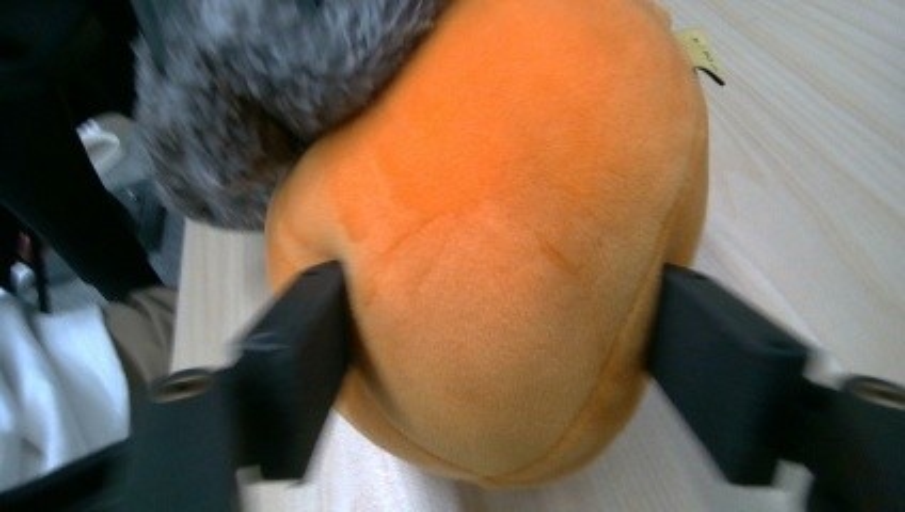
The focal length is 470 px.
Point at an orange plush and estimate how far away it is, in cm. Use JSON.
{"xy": [500, 197], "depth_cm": 7.7}
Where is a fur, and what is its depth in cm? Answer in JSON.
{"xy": [280, 65], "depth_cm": 9.1}
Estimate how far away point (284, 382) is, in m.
0.064
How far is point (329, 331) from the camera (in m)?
0.077
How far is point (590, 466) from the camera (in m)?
0.143
